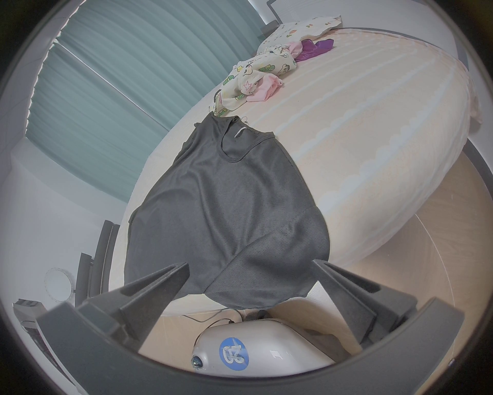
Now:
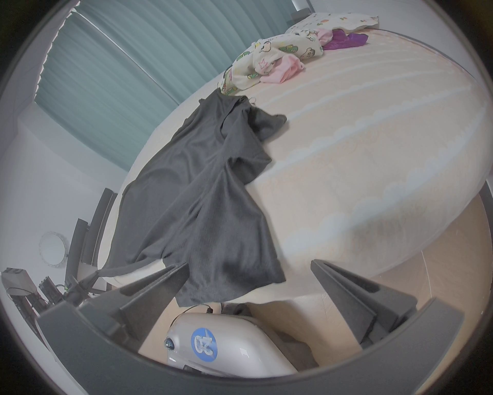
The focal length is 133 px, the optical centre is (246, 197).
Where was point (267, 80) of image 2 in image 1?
[253, 99]
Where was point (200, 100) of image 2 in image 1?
[196, 124]
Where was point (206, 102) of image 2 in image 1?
[202, 125]
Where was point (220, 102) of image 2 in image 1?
[215, 124]
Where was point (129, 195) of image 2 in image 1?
[137, 220]
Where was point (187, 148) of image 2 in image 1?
[193, 168]
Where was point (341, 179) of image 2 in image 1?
[327, 169]
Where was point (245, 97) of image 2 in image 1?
[237, 117]
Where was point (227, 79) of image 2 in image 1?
[217, 102]
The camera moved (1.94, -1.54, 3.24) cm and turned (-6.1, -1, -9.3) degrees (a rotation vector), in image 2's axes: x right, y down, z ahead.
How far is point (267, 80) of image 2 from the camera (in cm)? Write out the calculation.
Match in image 1: (253, 99)
Lens distortion: too large to triangulate
Estimated depth ~ 25.2 cm
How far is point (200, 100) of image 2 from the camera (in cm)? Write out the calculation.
Match in image 1: (196, 124)
Lens distortion: too large to triangulate
Estimated depth ~ 32.8 cm
